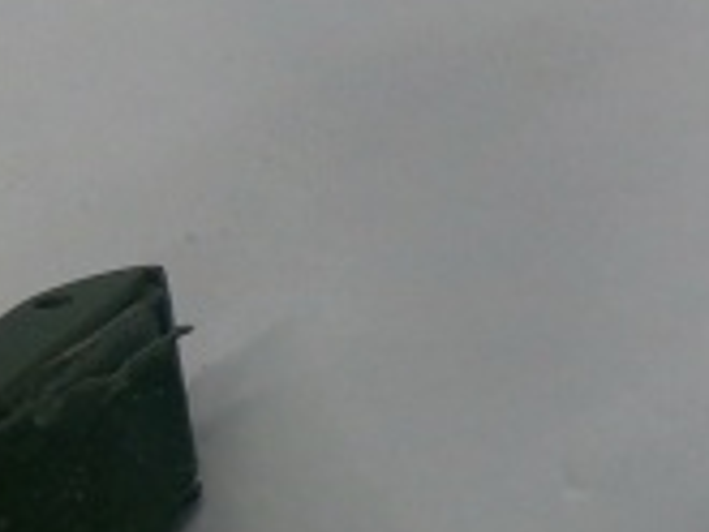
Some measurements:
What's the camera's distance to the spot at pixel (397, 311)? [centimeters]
10.6
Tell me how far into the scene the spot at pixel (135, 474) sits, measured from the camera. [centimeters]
8.3
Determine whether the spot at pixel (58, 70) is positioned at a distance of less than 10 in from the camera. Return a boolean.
true
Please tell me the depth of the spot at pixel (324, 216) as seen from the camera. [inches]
4.5
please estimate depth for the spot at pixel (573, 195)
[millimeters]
109
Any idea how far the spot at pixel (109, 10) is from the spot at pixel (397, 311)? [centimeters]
5.9
